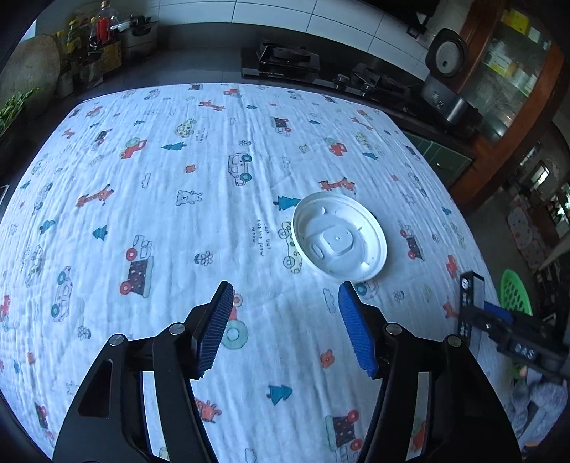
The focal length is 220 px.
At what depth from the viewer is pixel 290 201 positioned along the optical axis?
22.4 centimetres

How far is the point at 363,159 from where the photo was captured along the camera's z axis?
0.307 metres

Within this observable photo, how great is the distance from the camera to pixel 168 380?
46 mm

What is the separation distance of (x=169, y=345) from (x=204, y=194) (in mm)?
167

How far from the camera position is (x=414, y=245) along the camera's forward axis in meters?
0.235

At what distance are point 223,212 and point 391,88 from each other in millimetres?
894

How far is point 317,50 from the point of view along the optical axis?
74.2cm

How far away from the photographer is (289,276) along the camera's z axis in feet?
0.585

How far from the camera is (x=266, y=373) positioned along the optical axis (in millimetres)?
132

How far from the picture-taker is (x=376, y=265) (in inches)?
7.52

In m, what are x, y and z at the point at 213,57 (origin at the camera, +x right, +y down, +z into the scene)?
(-0.241, -0.568, 0.526)

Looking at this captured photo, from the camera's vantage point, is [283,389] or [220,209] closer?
[283,389]

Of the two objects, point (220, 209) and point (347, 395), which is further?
point (220, 209)

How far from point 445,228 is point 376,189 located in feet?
0.445

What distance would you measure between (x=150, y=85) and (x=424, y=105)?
1054 millimetres

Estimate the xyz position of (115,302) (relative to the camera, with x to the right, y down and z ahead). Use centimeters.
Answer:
(-13.5, 5.7, 12.8)

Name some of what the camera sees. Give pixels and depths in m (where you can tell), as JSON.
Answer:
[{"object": "white round plastic lid", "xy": [340, 237], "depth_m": 0.208}, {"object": "rice cooker", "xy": [445, 56]}, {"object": "printed tablecloth", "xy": [178, 178], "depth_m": 0.208}, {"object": "stove", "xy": [281, 60], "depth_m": 0.560}, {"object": "basket", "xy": [514, 292]}]

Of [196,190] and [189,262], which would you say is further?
[196,190]
